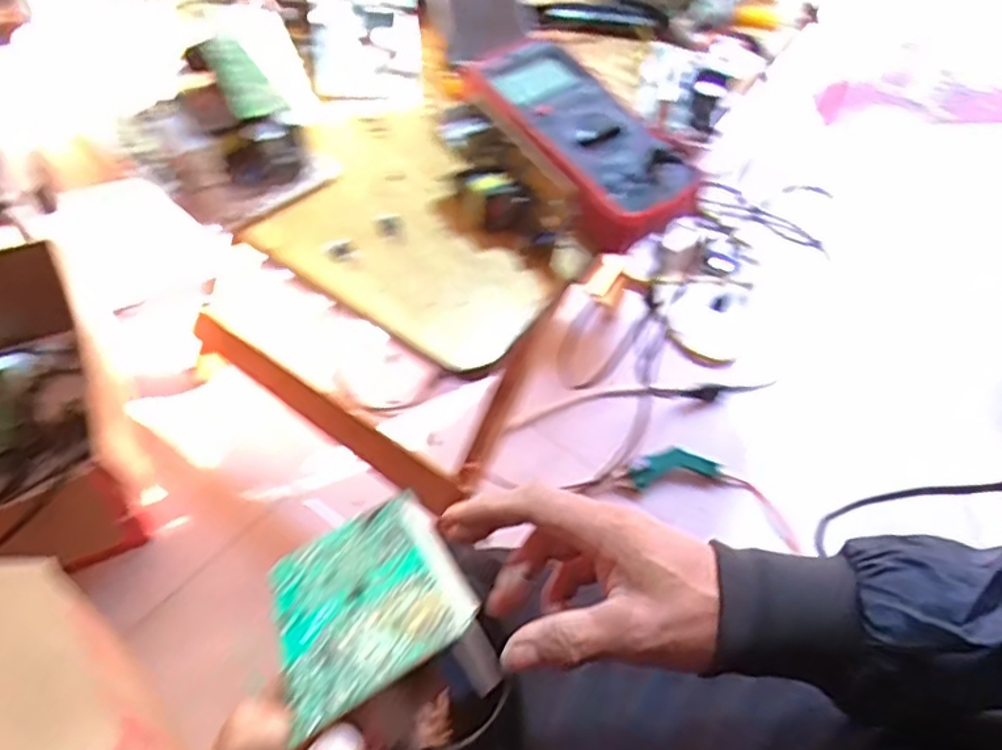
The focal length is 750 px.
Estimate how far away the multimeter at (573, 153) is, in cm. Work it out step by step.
Edge pixels: (515, 45), (660, 229)
True size ≈ 16.6 cm
Size in pixels = √((660 - 515)² + (229 - 45)²) = 234 px
Distance = focal length · true size / size in pixels = 750 · 16.6 / 234 = 53.2 cm
